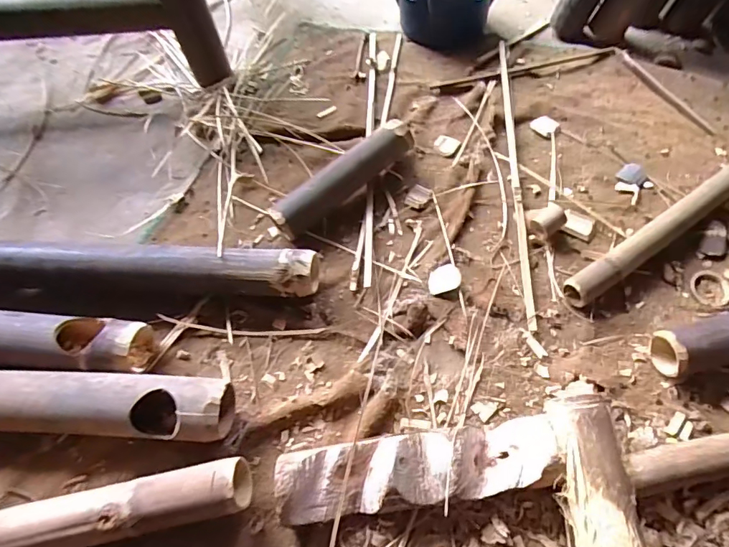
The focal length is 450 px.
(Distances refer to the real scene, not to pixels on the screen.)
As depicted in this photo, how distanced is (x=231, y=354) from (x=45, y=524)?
240mm

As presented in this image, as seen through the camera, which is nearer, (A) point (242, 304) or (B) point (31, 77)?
(A) point (242, 304)

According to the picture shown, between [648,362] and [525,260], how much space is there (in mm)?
203

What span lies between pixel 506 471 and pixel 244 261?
40.0 cm

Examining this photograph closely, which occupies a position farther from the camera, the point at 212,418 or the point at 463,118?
the point at 463,118

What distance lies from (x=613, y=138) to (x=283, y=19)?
2.348 ft

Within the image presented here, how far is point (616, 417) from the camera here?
518mm

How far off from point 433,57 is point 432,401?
0.689m

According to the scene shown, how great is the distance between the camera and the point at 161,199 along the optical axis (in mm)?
735

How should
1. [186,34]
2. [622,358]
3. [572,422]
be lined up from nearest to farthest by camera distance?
[572,422]
[622,358]
[186,34]

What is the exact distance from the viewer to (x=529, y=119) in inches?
30.53

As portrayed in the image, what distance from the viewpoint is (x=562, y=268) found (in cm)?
62.8

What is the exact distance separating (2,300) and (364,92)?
0.667 m

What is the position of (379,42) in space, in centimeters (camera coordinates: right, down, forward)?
(3.2, -46.8, 91.2)

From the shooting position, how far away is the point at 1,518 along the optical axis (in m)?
0.476

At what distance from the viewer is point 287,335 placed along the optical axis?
1.999ft

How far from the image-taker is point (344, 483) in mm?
473

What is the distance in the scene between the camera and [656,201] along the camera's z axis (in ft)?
2.211

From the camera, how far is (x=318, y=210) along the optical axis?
67.6cm

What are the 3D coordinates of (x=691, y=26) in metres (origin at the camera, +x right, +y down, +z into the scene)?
(0.660, -0.498, 0.866)

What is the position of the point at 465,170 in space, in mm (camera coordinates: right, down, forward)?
(165, -167, 722)

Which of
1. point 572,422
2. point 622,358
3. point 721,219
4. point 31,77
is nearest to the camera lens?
point 572,422

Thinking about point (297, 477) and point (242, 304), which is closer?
point (297, 477)
